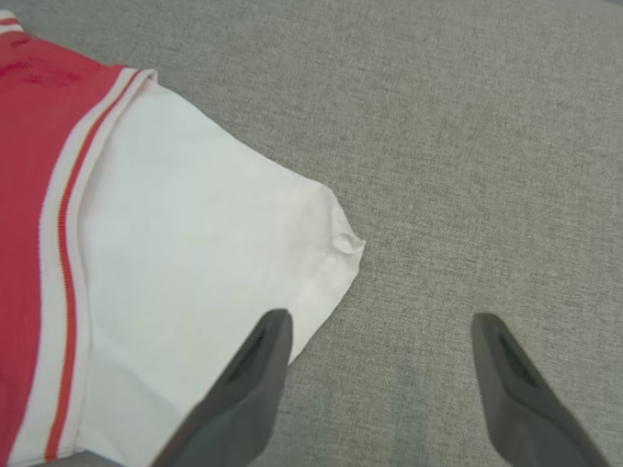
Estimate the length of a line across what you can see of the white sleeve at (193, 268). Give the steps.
Physical span ≈ 13.0 cm
Edge pixels: (81, 449), (263, 156)
Span in the image = sqrt((263 - 81)^2 + (449 - 156)^2) = 345 px
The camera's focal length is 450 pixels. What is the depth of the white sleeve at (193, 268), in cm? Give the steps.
Depth = focal length * physical span / span in the image = 450 * 13.0 / 345 = 17.0 cm
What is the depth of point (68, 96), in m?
0.18
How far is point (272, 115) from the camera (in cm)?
19.9
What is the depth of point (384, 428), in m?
0.17
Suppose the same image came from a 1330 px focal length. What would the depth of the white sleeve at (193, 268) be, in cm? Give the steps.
Depth = focal length * physical span / span in the image = 1330 * 13.0 / 345 = 50.1 cm
